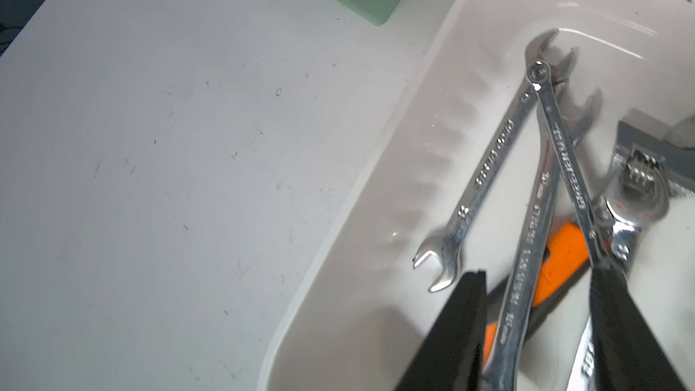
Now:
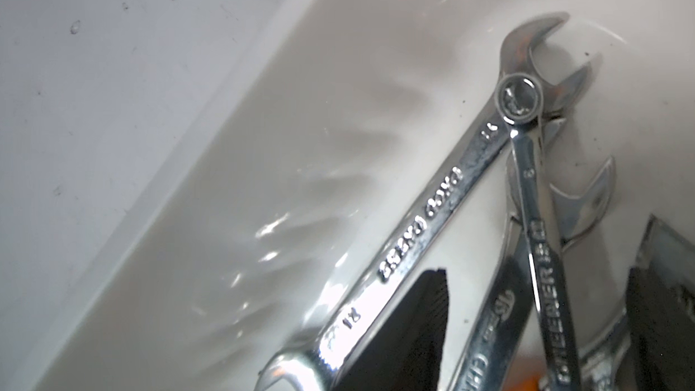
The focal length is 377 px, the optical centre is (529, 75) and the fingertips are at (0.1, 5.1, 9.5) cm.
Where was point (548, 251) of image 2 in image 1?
[564, 145]
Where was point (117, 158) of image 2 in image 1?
[313, 158]
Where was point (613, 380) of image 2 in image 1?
[610, 208]
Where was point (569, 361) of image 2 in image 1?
[583, 197]
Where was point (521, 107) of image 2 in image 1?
[540, 79]
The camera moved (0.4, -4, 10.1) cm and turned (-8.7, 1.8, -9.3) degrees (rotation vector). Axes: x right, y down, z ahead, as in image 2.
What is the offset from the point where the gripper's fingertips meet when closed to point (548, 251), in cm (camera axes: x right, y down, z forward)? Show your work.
Match in image 1: (564, 145)
Lens distortion: small
Without the rotation = (564, 145) rotated by (8.7, -1.8, 9.3) degrees = (545, 91)
Parallax in y = 91 - 251 = -160 px
Pixels from centre = 91 - 75 = 16 px
Depth = (focal length * move down - pixels from centre * move ahead) / parallax = (377 * (-4) - 16 * 10.1) / (-160) = (-1508 - 161.6) / (-160) = -1669.6 / (-160) = 10.4 cm
Right of the camera ≈ 0.5 cm
Down from the camera ≈ 4.5 cm
From the fingertips = (right, down, depth) - fingertips = (0.5, 4.5, 10.4) - (0.1, 5.1, 9.5) = (0.4, -0.6, 0.9) cm
Would the fingertips close on that exact spot? maybe
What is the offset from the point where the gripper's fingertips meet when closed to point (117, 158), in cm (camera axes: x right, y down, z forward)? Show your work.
Match in image 1: (313, 158)
Lens distortion: small
Without the rotation = (313, 158) rotated by (8.7, -1.8, 9.3) degrees = (294, 64)
Parallax in x = 294 - 117 = 177 px
Pixels from centre = 294 - 529 = -235 px
Depth = (focal length * move right - pixels from centre * move ahead) / parallax = (377 * 0.4 - (-235) * 10.1) / 177 = (150.8 - (-2373.5)) / 177 = 2524.3 / 177 = 14.3 cm
Right of the camera ≈ -15.7 cm
Down from the camera ≈ 2.9 cm
From the fingertips = (right, down, depth) - fingertips = (-15.7, 2.9, 14.3) - (0.1, 5.1, 9.5) = (-15.8, -2.2, 4.8) cm
Would the fingertips close on that exact spot? no
